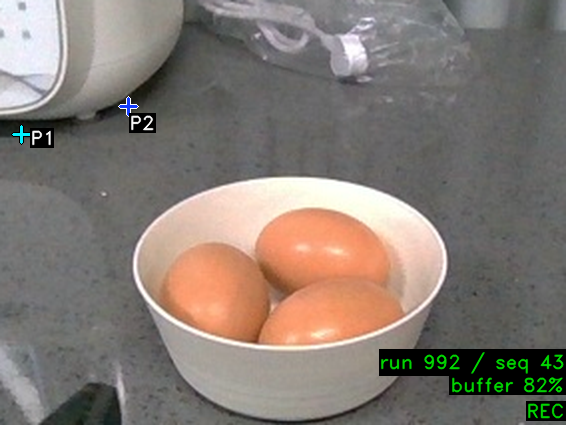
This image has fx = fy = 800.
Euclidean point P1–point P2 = 3.0in
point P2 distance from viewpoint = 21.9in
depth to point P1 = 20.3in
